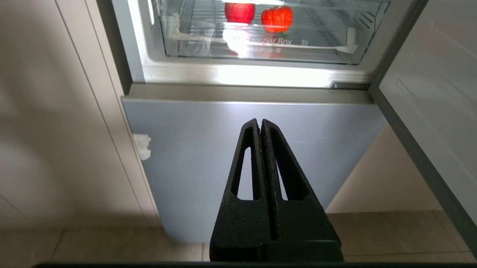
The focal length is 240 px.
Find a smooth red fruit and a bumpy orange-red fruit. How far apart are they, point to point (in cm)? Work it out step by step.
Smooth red fruit: pixel (239, 12), depth: about 56.8 cm
Bumpy orange-red fruit: pixel (276, 18), depth: about 57.2 cm
Offset in the image plane: about 8.8 cm
Depth offset = 57.2 - 56.8 = 0.4 cm
Total distance = sqrt(offset in the image plane^2 + depth offset^2) = sqrt(8.8^2 + 0.4^2) = 8.8 cm
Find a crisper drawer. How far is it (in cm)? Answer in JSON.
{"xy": [268, 46], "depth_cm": 55.6}
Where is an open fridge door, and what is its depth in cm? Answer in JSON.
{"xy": [428, 111], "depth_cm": 41.0}
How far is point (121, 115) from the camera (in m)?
0.626
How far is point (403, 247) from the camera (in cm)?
109.2
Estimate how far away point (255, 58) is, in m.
0.540
